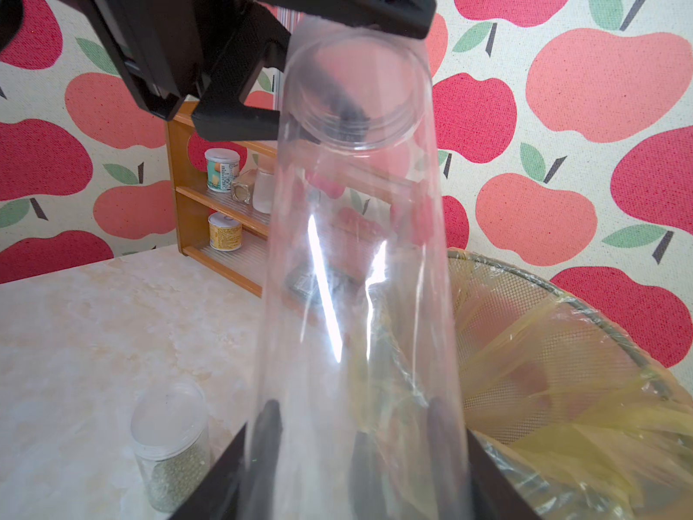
<question>Estimate how far from the lens pixel (x=646, y=388) is. Use centimeters.</question>
<answer>25.5 cm</answer>
<question>whether the short jar @ (x=170, y=431) is farther from the viewer than the wooden shelf rack @ (x=183, y=189)</question>
<answer>No</answer>
<question>So how far away from us is pixel (x=74, y=236) in this picture, in centimeters?</question>
<answer>61.8 cm</answer>
<question>Checking: how far is pixel (x=498, y=233) from my camera right now, in centimeters?</question>
<answer>55.4 cm</answer>
